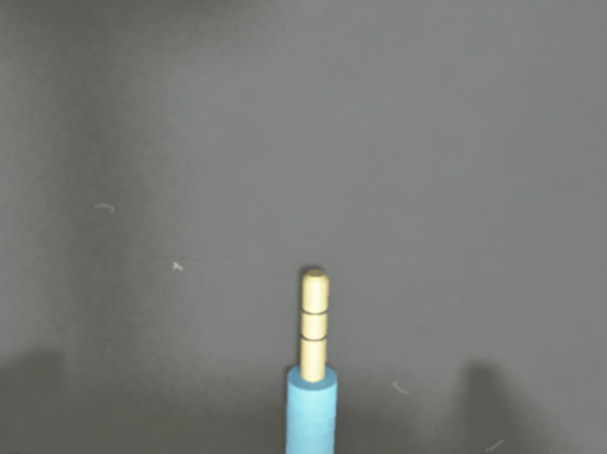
Please verify whether the lens is less than 15 inches from the surface at (519,443). Return a boolean. -> True
Tell me the distance between the camera and the plug @ (312,395). Reply in plain English. -> 7.7 inches or so.
What's the length of the vector from the plug @ (312,395) to the surface at (519,443)? Reply in plain English. -> I'd say 2.6 inches.
Which of the two, the surface at (445,362) or the surface at (603,43), is further from the camera? Reply in plain English. -> Looks like the surface at (445,362).
The surface at (552,330) is how far from the camera? Reply in plain English. -> About 8.0 inches from the camera.
